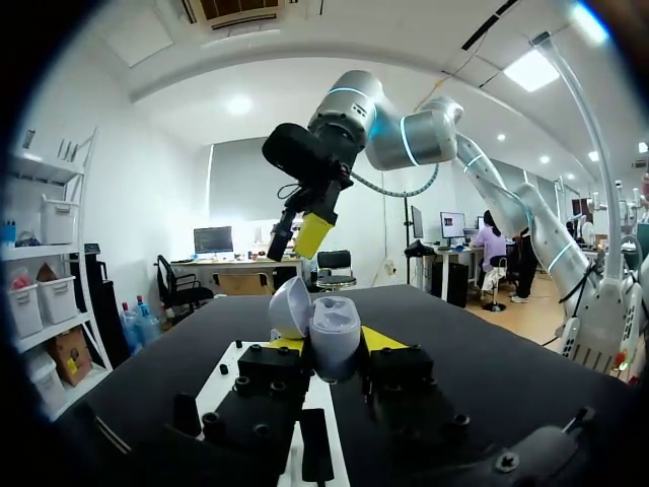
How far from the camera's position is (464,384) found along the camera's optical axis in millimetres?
182

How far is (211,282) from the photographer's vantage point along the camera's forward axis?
248.1cm

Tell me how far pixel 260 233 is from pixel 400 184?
211.6cm

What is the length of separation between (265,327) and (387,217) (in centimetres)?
275.6

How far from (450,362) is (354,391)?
0.14 m

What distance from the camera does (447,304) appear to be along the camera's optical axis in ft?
1.55

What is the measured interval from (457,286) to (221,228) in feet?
10.07

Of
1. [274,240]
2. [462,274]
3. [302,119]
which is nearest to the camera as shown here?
[274,240]

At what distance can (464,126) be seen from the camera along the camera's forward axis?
2.24 m

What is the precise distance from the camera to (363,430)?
0.14m

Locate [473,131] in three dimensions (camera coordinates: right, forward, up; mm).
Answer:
(2065, 2341, 1734)

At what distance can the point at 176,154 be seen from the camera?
7.016 feet

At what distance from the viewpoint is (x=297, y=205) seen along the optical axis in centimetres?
29.3

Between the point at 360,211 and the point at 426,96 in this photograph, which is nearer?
the point at 426,96

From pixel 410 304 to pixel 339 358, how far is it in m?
0.47

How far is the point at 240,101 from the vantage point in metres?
1.78

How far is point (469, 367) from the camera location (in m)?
0.21

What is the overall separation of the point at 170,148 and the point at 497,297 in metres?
4.88

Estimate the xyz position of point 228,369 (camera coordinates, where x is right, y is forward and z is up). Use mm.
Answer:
(-148, 236, -170)

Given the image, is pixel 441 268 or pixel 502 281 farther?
pixel 502 281

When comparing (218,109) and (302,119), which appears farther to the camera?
(302,119)

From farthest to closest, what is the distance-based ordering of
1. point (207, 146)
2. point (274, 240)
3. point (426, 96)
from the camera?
1. point (207, 146)
2. point (426, 96)
3. point (274, 240)

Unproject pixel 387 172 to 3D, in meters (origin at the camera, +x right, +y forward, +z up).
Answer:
(0.780, 2.926, 1.091)
